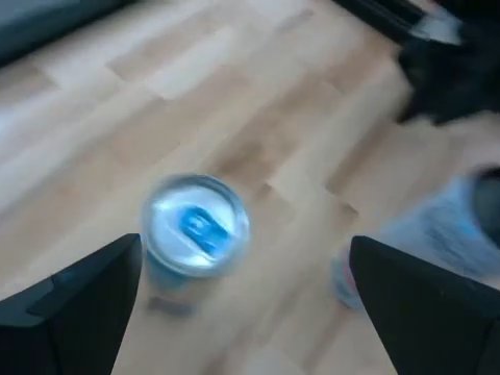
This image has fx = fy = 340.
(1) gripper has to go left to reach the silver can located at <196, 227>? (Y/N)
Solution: Y.
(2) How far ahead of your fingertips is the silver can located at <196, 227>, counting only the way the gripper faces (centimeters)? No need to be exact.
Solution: 5 centimeters.
